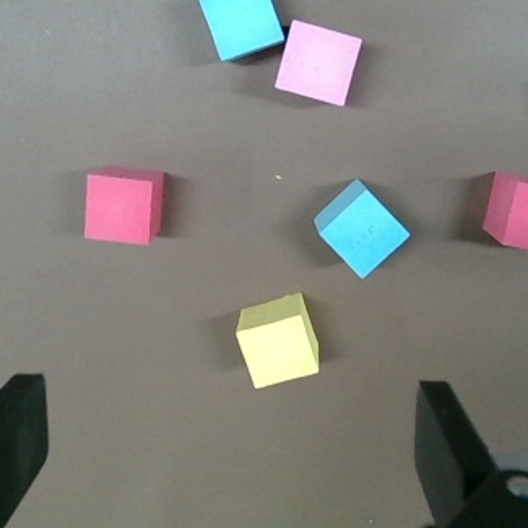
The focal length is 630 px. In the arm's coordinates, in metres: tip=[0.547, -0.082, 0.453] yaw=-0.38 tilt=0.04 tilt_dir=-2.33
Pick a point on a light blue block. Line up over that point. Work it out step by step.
Light blue block: pixel (354, 225)
Where the gripper would land: (268, 182)
Offset right in the image: about 0.079 m
Offset up in the image: about -0.032 m
Image right, in the arm's axes = (cos(yaw), sin(yaw)) = (cos(-0.38), sin(-0.38)) = (0.929, -0.371)
Image up, in the arm's axes = (-sin(yaw), cos(yaw)) = (0.371, 0.929)
Move = offset right * image right + offset up * image up = 0.079 * (0.929, -0.371) + (-0.032) * (0.371, 0.929) = (0.062, -0.059) m
Target = tip + move = (0.547, -0.082) + (0.062, -0.059) = (0.609, -0.141) m
Length of the move = sqrt(0.062^2 + (-0.059)^2) = 0.086 m
Lined up before the move (within 0.02 m)? 0.086 >= 0.02, so no
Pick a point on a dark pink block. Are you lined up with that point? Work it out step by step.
Dark pink block: pixel (124, 197)
Where the gripper would land: (268, 182)
Offset right in the image: about -0.127 m
Offset up in the image: about -0.003 m
Image right, in the arm's axes = (cos(yaw), sin(yaw)) = (cos(-0.38), sin(-0.38)) = (0.929, -0.371)
Image up, in the arm's axes = (-sin(yaw), cos(yaw)) = (0.371, 0.929)
Move = offset right * image right + offset up * image up = -0.127 * (0.929, -0.371) + (-0.003) * (0.371, 0.929) = (-0.119, 0.044) m
Target = tip + move = (0.547, -0.082) + (-0.119, 0.044) = (0.428, -0.038) m
Length of the move = sqrt((-0.119)^2 + 0.044^2) = 0.127 m
Lined up (within 0.02 m)? 0.127 >= 0.02, so no
